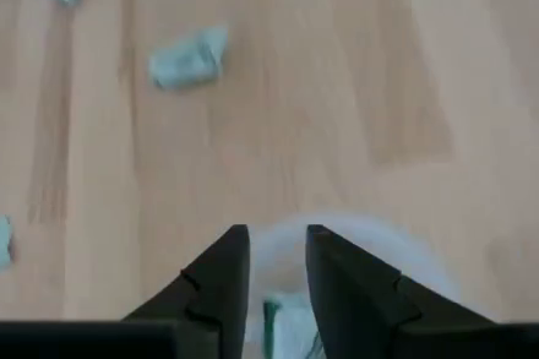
offset from gripper axis to the packet at pixel <290, 330> ... 1.5cm to the right; 8.8cm down.
tool tip to the packet at pixel <290, 330> along axis ... 6.2cm.
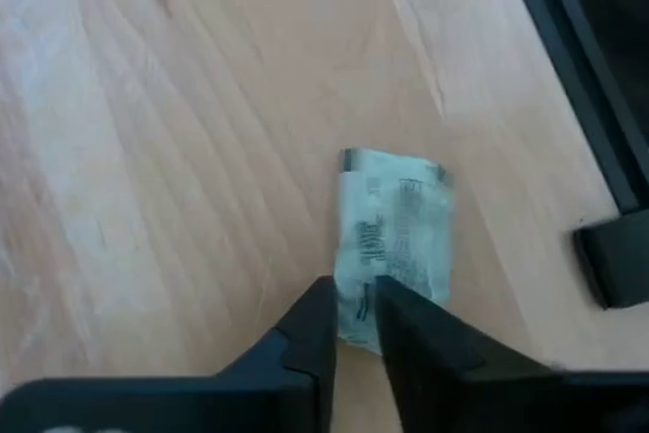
offset from gripper axis to the black frame rail at pixel <601, 110> ... 6.8cm to the right; 4.8cm up.
tool tip to the black frame rail at pixel <601, 110> along axis ... 1.3cm.
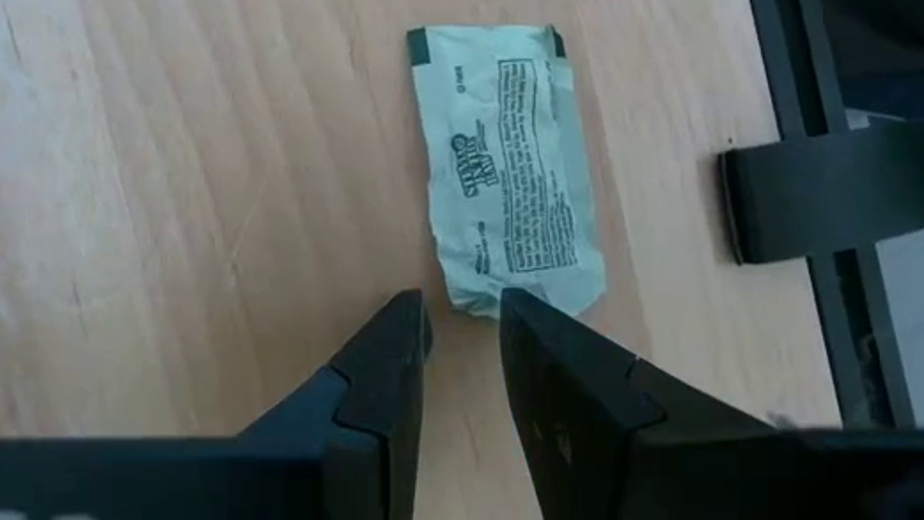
offset from gripper axis to the black bracket at pixel <832, 190> ... 8.1cm to the right; 1.7cm up.
tool tip to the black bracket at pixel <832, 190> along axis ... 1.9cm.
